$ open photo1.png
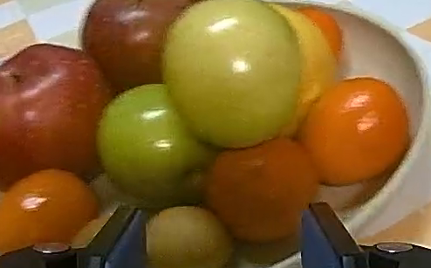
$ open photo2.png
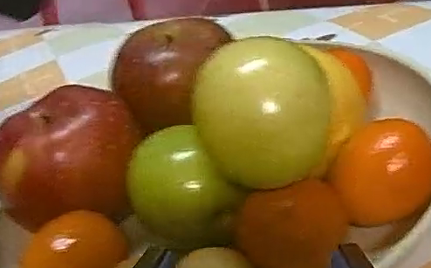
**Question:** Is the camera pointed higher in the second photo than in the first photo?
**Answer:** yes

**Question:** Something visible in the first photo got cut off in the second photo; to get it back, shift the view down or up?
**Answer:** down

